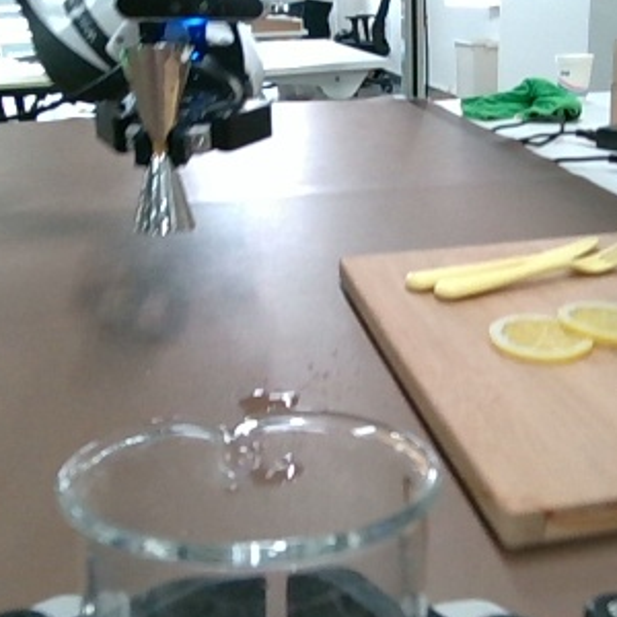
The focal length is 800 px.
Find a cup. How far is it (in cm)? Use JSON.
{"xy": [256, 609], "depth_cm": 10.2}
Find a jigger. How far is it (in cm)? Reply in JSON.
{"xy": [155, 68], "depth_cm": 47.4}
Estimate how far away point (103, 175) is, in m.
1.026
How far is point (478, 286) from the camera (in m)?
0.514
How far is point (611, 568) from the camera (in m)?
0.295
